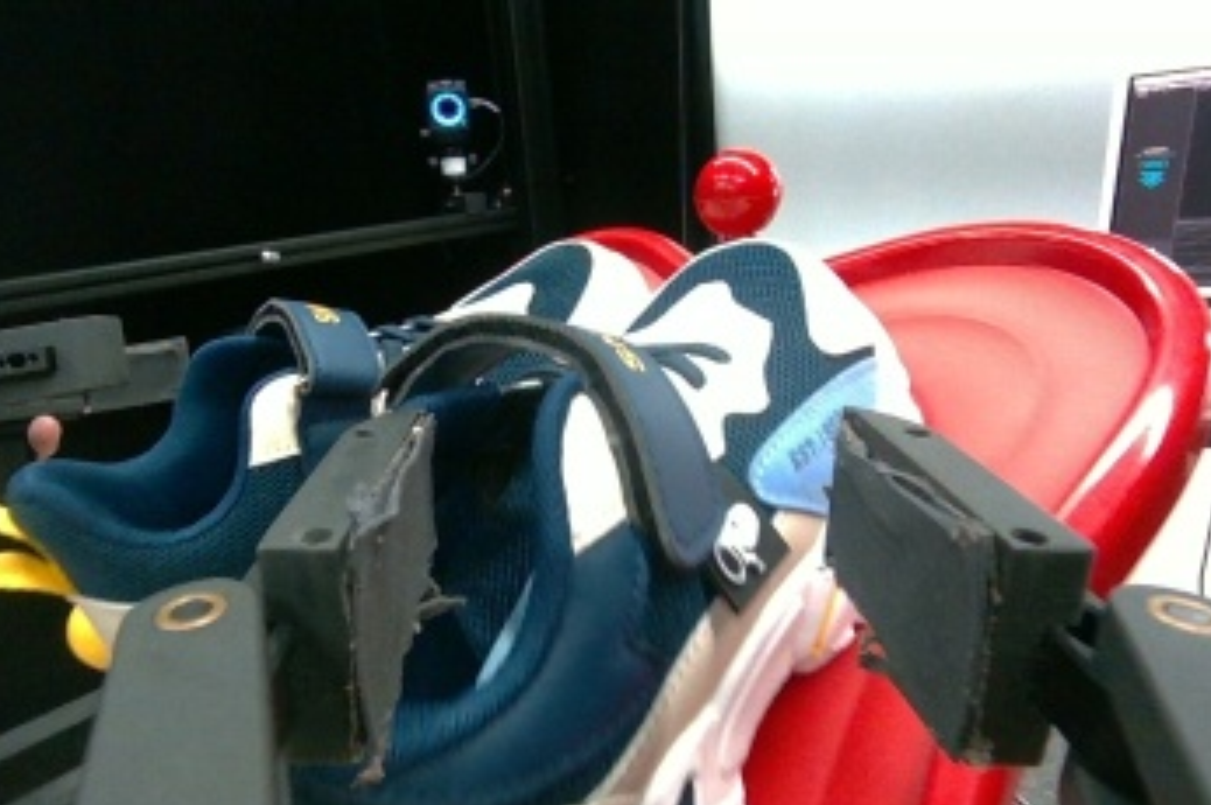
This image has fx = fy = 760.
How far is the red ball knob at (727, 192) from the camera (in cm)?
27.1
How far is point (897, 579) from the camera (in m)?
0.08
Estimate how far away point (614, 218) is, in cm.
153.9
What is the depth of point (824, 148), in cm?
153.4
